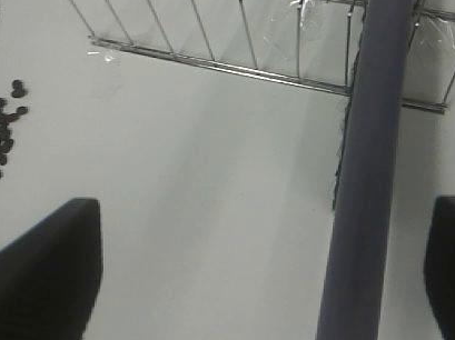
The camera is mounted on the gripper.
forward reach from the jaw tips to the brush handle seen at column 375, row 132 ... 17 centimeters
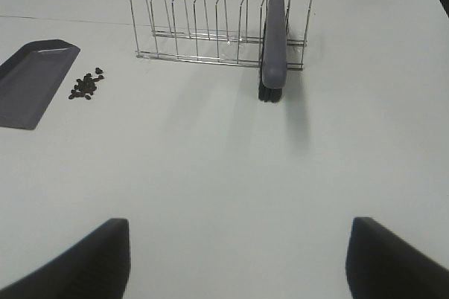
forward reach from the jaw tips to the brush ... 34 centimeters
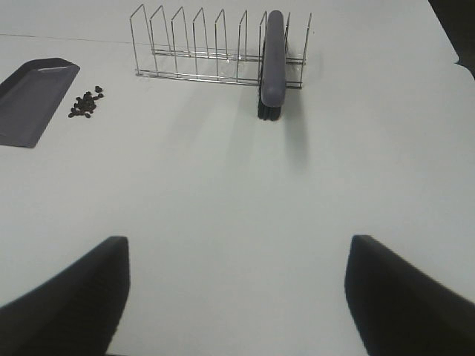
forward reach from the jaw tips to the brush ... 36 centimeters
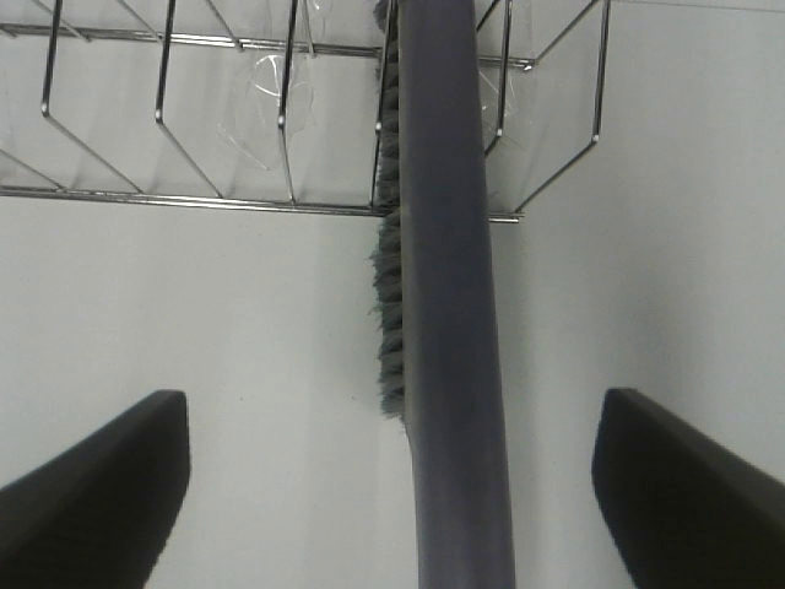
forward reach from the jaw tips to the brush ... 8 centimeters
